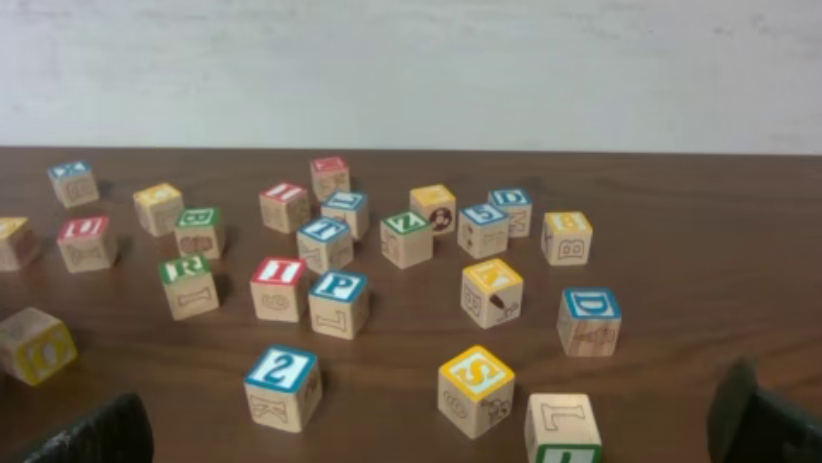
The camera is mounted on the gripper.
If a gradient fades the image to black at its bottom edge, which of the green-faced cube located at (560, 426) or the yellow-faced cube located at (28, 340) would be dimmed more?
The green-faced cube.
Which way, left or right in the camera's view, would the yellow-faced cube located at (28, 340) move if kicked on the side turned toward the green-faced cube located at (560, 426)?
Left.
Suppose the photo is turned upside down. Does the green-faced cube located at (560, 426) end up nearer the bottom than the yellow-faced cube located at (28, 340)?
No.
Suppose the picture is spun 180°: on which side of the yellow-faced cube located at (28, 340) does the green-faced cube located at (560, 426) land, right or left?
Left.
